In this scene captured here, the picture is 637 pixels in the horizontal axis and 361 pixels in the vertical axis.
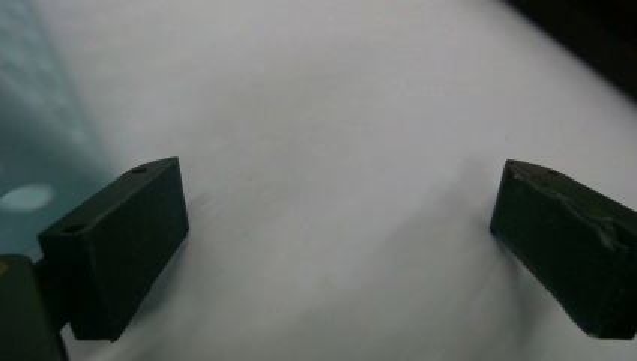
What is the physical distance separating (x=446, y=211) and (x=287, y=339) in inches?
2.36

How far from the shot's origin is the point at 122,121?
0.12 metres

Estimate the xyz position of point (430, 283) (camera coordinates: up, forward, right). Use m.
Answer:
(-0.029, 0.092, 0.032)

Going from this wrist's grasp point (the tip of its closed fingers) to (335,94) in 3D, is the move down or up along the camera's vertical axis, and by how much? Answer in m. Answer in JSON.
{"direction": "up", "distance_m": 0.034}

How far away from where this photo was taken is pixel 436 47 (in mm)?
129

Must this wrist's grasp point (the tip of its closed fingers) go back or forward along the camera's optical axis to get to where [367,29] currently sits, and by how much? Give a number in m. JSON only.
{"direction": "forward", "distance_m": 0.021}

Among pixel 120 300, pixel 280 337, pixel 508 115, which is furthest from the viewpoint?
pixel 508 115

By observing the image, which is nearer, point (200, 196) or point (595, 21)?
point (200, 196)

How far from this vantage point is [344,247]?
9.6 centimetres

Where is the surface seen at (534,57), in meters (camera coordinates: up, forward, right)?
(0.048, 0.128, 0.085)

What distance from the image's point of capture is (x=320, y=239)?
0.10 meters

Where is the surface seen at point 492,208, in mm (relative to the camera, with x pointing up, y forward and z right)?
(-9, 102, 54)

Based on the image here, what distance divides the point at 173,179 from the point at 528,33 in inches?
5.73

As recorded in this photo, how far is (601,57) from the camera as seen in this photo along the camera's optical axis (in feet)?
0.42

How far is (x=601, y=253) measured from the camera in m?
0.06

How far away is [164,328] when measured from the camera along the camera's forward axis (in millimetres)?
87

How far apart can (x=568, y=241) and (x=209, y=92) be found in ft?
0.38

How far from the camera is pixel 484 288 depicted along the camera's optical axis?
92 mm

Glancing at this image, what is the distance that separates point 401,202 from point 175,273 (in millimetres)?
71

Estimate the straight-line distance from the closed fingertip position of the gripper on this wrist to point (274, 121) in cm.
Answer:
3.4

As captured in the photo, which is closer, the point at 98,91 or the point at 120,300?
the point at 120,300

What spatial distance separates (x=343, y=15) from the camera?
13.6cm

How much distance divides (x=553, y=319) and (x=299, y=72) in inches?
4.33

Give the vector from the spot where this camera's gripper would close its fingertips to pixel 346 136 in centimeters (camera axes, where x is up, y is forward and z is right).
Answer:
(1.7, 0.0, 0.0)

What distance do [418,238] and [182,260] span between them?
0.229ft

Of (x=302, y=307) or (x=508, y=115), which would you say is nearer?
(x=302, y=307)

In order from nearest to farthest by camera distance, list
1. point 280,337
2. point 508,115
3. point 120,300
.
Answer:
point 120,300 < point 280,337 < point 508,115
